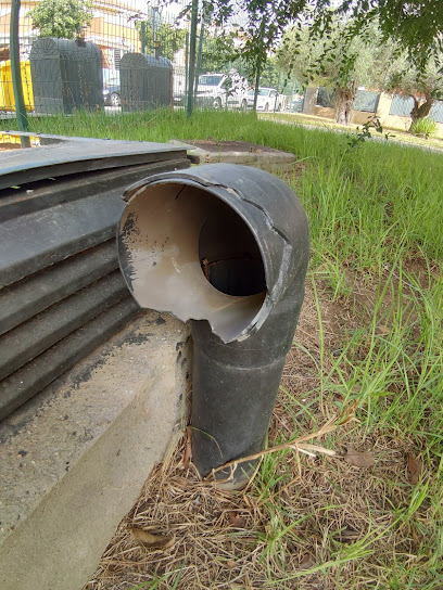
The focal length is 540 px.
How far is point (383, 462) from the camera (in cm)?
77.0
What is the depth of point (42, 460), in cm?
57.9
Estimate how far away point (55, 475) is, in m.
0.57
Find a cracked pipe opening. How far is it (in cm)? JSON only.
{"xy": [192, 258], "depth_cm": 71.2}
